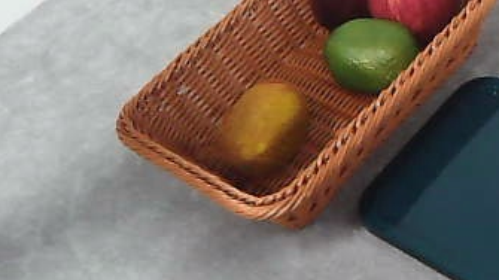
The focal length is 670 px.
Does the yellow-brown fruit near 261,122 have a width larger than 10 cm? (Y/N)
N.
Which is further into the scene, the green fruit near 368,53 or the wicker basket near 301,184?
The green fruit.
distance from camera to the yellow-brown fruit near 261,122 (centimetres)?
48.4 cm.
